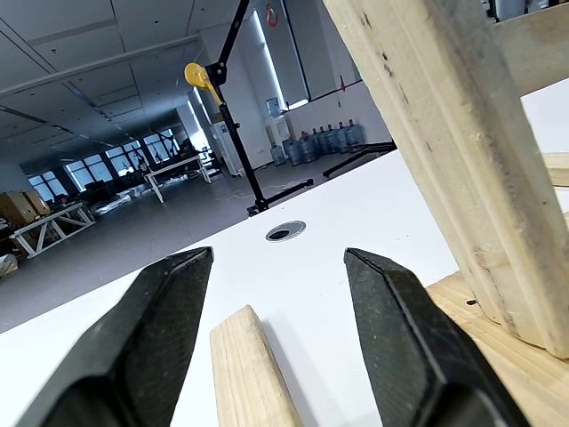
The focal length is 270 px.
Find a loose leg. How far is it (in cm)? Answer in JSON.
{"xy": [253, 364], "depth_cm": 15.5}
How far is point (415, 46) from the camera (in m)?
0.075
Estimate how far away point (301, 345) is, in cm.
18.7
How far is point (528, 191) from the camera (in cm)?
8.1
